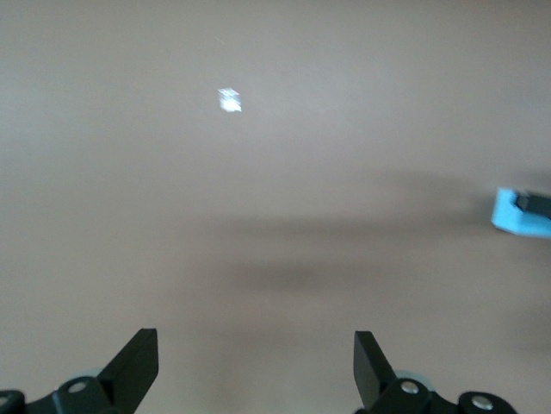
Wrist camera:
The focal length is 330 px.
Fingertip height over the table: 414 mm
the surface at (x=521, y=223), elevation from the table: 51 mm
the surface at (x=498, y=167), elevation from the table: 0 mm
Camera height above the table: 562 mm
